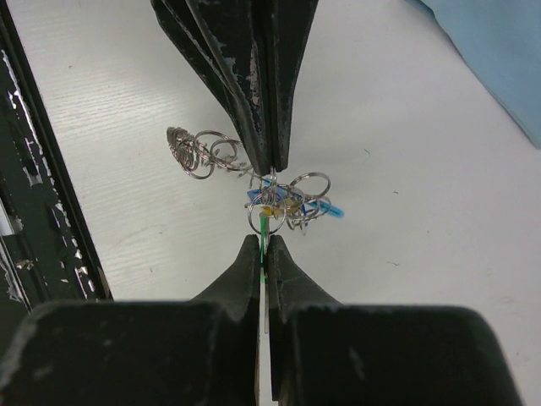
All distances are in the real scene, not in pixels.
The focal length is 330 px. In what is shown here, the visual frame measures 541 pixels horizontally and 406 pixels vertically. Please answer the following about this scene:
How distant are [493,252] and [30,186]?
0.528 m

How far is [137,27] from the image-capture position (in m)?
0.314

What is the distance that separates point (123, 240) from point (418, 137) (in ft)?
1.128

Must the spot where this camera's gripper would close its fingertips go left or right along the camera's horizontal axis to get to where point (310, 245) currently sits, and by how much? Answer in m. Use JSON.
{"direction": "right", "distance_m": 0.047}

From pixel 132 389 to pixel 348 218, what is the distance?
359mm

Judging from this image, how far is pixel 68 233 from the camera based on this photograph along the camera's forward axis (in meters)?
0.317

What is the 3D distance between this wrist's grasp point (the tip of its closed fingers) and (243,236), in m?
0.205

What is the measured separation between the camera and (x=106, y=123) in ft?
1.039

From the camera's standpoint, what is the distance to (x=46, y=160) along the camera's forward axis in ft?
1.013

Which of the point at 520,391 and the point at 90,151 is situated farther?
the point at 520,391

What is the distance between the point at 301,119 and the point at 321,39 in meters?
0.088

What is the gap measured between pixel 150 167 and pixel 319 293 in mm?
283

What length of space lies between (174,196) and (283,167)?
22.0cm

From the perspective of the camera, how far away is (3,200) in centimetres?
30.3

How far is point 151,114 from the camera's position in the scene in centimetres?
32.4

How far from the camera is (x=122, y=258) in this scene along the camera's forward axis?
0.330 meters

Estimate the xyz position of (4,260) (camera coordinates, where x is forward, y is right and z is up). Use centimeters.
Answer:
(30.3, -24.7, -5.3)

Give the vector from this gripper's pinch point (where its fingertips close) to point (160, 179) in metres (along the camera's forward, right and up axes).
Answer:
(0.181, -0.109, 0.041)

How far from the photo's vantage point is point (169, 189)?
0.333 metres

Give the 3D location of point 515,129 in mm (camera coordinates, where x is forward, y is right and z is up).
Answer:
(408, 306, 93)

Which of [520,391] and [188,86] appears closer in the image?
[188,86]

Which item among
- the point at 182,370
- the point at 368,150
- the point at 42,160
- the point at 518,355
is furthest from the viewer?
the point at 518,355

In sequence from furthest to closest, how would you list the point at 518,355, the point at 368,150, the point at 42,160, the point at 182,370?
the point at 518,355 → the point at 368,150 → the point at 42,160 → the point at 182,370

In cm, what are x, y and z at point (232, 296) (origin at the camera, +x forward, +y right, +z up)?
(8.1, -0.9, -2.3)

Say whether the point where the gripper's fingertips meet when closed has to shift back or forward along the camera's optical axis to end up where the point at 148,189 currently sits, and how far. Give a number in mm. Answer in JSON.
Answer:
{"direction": "forward", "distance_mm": 180}

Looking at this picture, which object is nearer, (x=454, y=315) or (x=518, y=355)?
(x=454, y=315)

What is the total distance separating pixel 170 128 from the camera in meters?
0.326
